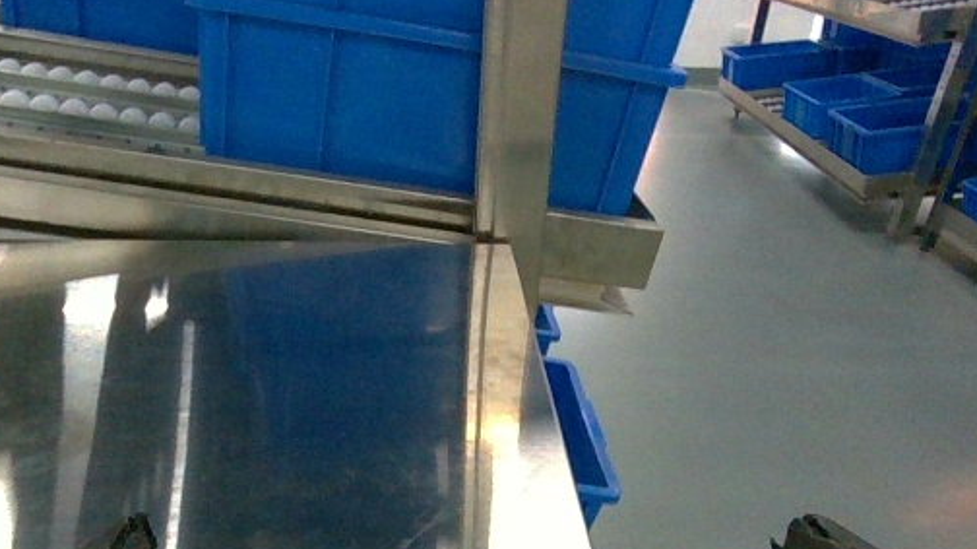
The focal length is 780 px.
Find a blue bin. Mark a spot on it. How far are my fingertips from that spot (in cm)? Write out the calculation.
Where the fingertips would meet: pixel (457, 538), depth ~ 10.1 cm
Blue bin: pixel (611, 101), depth ~ 75.1 cm
Forward = object depth - fingertip depth = 75.1 - 10.1 = 65.0 cm
Right of the fingertips ~ 20.7 cm
Down from the fingertips ~ -27.6 cm
Straight-line distance = sqrt(forward**2 + right**2 + down**2) = sqrt(65.0**2 + 20.7**2 + (-27.6)**2) = 73.6 cm
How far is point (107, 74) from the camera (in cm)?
113.8
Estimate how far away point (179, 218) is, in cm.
75.4
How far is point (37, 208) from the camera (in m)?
0.75
